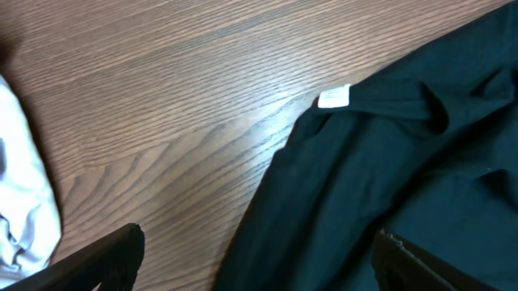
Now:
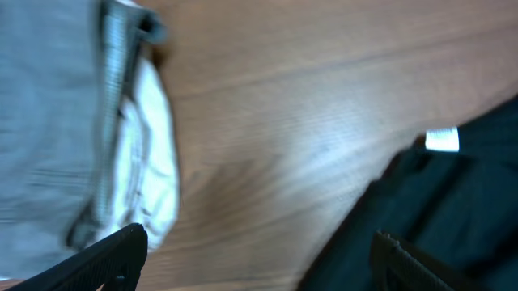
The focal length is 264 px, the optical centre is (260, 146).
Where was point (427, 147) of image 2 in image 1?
[320, 107]
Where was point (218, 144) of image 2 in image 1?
[98, 140]
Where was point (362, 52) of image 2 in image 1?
[245, 13]
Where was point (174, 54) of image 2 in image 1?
[22, 40]
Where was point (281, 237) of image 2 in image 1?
[188, 229]
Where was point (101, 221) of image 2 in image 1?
out of view
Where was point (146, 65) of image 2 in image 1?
out of view
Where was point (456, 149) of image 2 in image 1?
[346, 104]
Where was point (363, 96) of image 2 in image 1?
[253, 62]
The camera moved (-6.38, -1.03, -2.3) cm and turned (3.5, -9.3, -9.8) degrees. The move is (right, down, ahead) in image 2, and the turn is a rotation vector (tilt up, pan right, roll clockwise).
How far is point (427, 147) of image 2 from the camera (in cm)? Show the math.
Same point in image 1: (320, 107)
Lens distortion: small
Without the rotation = (320, 107) rotated by (-3.5, 9.3, 9.8) degrees = (371, 137)
Disparity in x = 371 - 427 = -56 px
Pixels from centre = 371 - 260 = 111 px
Depth = (focal length * move right - pixels from centre * move ahead) / disparity = (264 * (-6.38) - 111 * (-2.3)) / (-56) = (-1684.32 - (-255.3)) / (-56) = -1429.02 / (-56) = 25.5 cm
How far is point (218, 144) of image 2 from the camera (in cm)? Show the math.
Same point in image 1: (98, 140)
Lens distortion: small
Without the rotation = (98, 140) rotated by (-3.5, 9.3, 9.8) degrees = (154, 134)
Disparity in x = 154 - 218 = -64 px
Pixels from centre = 154 - 260 = -106 px
Depth = (focal length * move right - pixels from centre * move ahead) / disparity = (264 * (-6.38) - (-106) * (-2.3)) / (-64) = (-1684.32 - 243.8) / (-64) = -1928.12 / (-64) = 30.1 cm
